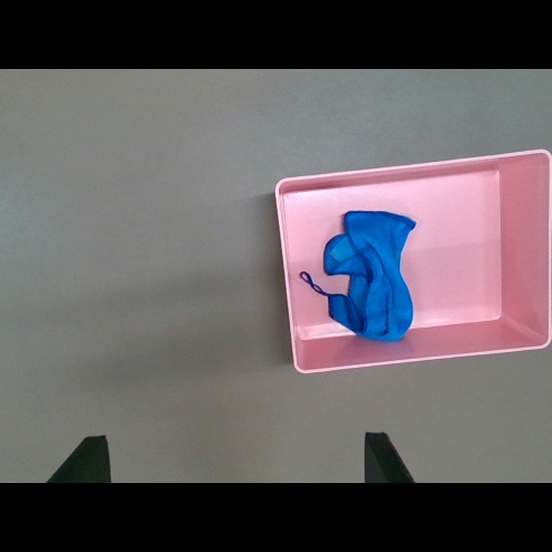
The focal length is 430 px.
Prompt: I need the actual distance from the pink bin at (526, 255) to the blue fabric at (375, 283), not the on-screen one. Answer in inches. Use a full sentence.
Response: The pink bin at (526, 255) and the blue fabric at (375, 283) sit about 7.7 in from each other.

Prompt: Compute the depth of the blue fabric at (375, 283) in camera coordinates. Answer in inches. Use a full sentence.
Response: Judging by eye, the blue fabric at (375, 283) is 23.1 in from the camera.

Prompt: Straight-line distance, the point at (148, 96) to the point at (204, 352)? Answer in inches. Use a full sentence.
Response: A straight line from the point at (148, 96) to the point at (204, 352) would be 14.4 in long.

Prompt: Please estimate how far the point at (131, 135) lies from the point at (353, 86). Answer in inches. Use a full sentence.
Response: A string stretched from the point at (131, 135) to the point at (353, 86) would measure 12.0 in.

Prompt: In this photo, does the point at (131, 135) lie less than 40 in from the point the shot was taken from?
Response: yep

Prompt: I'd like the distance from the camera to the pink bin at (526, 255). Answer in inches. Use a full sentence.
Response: Judging by eye, the pink bin at (526, 255) is 22.4 in from the camera.

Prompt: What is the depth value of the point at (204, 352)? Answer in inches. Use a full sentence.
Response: The range from the camera to the point at (204, 352) is 25.2 in.

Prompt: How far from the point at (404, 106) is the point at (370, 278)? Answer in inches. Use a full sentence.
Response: The point at (404, 106) lies at a distance from the point at (370, 278) of about 9.3 in.

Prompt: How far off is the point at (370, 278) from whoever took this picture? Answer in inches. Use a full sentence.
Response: The point at (370, 278) lies at roughly 23.2 in from the camera.

